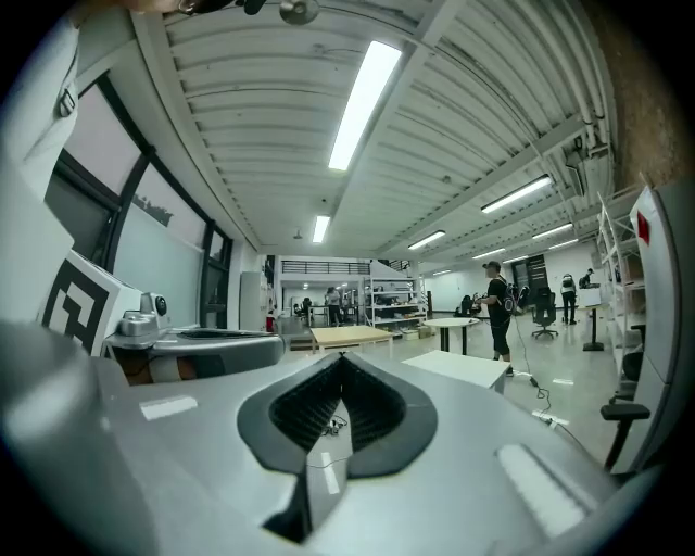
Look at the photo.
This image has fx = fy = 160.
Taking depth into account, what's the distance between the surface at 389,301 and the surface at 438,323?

Approx. 184.5 cm.

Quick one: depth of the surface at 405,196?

Approx. 231.8 cm.

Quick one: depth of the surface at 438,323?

Approx. 242.1 cm.

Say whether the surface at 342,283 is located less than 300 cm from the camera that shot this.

No.

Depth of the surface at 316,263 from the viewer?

Approx. 491.2 cm.

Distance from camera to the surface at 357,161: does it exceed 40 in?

Yes.

